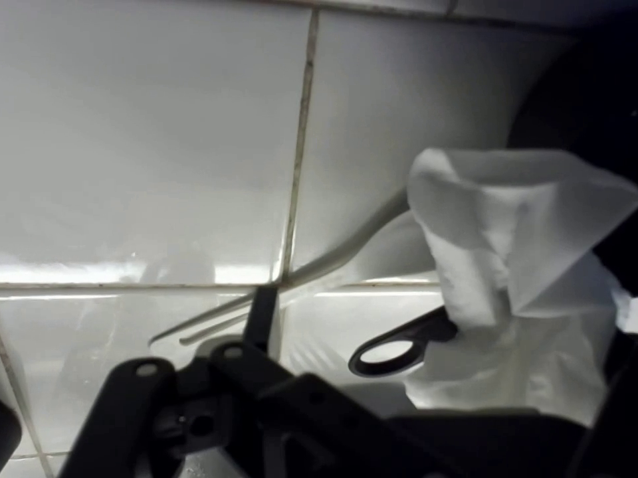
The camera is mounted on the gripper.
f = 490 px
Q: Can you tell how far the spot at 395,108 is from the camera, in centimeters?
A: 15.8 cm
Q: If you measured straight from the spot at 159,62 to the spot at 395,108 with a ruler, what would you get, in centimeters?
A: 7.3 cm
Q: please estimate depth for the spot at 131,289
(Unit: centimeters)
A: 18.6 cm
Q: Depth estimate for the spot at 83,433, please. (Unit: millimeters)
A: 90 mm
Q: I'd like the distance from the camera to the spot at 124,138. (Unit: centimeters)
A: 15.0 cm
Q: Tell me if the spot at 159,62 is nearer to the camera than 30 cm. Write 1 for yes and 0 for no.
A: 1
